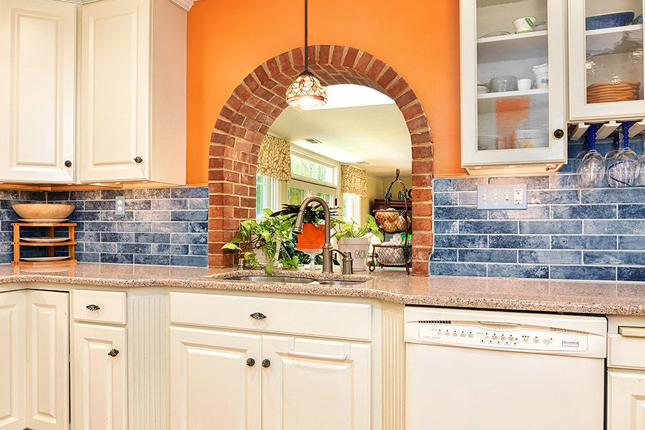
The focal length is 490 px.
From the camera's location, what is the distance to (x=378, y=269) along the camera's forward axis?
8.76 ft

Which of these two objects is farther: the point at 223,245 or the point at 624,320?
the point at 223,245

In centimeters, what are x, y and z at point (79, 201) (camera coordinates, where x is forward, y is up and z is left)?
(312, 9, 157)

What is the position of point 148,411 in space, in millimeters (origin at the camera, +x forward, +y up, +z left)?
(2220, -899, 796)

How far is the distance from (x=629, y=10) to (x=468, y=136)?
2.41 feet

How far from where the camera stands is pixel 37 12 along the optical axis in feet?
8.61

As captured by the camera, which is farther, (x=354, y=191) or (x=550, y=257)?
(x=354, y=191)

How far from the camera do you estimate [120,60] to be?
2.62 metres

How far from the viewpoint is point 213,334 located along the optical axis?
83.7 inches

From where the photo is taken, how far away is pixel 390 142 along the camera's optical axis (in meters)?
7.54

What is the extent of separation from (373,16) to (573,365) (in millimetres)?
1842

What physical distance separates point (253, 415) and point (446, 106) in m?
1.65

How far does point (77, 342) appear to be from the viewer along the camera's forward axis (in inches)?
89.5

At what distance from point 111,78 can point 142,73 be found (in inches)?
7.8

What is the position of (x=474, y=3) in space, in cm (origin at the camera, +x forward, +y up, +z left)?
(204, 88, -63)

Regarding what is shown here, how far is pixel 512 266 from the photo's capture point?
2250mm

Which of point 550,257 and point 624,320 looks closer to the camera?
point 624,320

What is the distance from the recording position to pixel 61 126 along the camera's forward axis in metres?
2.69

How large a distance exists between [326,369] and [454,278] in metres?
0.72

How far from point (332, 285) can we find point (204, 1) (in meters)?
1.89

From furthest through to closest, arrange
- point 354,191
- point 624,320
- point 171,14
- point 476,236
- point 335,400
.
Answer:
point 354,191, point 171,14, point 476,236, point 335,400, point 624,320

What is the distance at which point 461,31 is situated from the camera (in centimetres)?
205

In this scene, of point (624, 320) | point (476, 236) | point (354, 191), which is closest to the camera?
point (624, 320)
